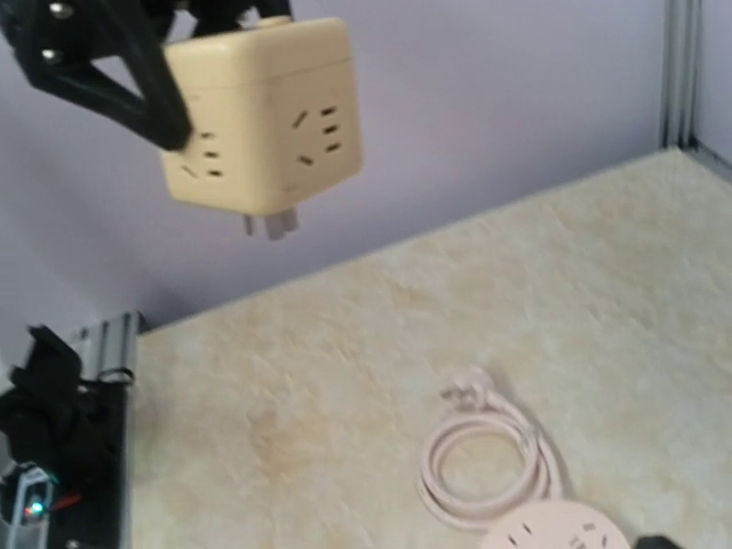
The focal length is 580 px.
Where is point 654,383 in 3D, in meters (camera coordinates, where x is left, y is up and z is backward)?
(-0.241, -0.089, -0.444)

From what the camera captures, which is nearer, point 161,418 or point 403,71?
point 161,418

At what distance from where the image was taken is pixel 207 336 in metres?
0.62

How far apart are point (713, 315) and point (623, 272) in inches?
3.84

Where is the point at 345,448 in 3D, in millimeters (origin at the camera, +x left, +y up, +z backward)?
(12, -144, -472)

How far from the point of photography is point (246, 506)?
450mm

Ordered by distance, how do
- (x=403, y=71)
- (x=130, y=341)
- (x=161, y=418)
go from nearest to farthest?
(x=161, y=418) < (x=403, y=71) < (x=130, y=341)

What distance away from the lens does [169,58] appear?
0.589ft

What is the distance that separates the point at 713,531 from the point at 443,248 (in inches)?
15.35

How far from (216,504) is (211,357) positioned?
177 mm

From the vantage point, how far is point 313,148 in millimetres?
190

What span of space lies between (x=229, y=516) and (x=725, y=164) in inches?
27.39

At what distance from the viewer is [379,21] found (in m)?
0.56

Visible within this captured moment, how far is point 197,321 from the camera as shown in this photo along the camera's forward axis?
0.64 m

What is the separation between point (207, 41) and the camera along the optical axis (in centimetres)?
17.2

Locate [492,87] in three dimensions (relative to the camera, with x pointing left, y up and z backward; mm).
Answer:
(-149, 211, -633)

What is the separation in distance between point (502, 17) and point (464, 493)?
18.78 inches

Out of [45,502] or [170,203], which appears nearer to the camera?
[45,502]

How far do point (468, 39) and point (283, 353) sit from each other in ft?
1.25

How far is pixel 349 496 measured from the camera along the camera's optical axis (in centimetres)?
43.6

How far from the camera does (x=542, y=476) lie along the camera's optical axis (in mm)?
408

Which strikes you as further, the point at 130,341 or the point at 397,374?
the point at 130,341

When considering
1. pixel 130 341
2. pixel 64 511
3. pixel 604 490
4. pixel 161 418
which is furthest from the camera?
pixel 130 341
